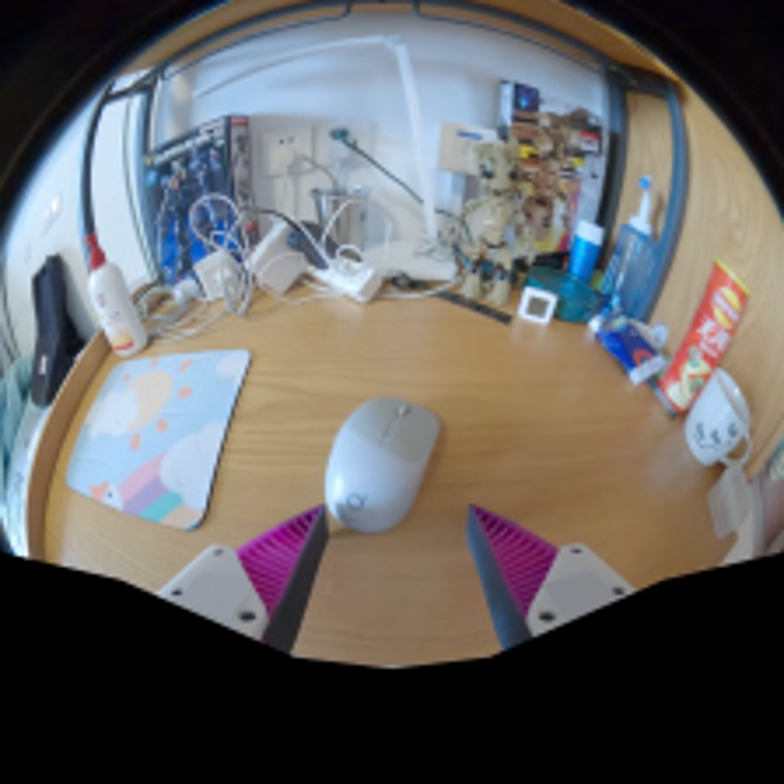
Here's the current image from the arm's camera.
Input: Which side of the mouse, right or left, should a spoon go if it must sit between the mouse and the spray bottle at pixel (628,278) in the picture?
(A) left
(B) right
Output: B
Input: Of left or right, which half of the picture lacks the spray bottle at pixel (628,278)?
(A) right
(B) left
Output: B
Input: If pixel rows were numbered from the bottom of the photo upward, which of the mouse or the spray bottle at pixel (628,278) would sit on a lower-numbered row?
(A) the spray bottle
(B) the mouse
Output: B
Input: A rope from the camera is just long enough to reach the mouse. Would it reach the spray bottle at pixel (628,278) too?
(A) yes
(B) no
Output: B
